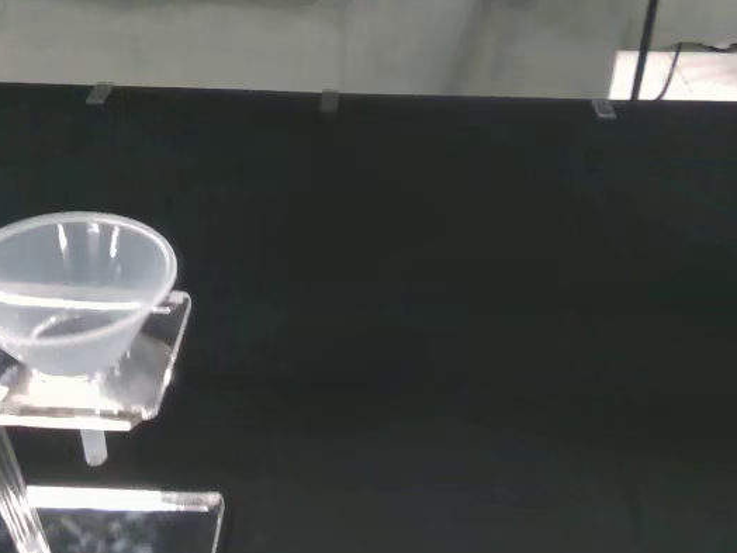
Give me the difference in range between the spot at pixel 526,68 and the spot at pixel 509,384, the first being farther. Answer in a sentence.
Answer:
Depth difference is 725 mm.
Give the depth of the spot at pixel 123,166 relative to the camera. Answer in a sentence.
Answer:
The spot at pixel 123,166 sits about 830 mm away.
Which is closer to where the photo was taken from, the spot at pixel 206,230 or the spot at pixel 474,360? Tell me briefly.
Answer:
the spot at pixel 474,360
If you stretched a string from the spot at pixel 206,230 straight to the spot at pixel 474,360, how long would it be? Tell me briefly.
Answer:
Roughly 270 mm.
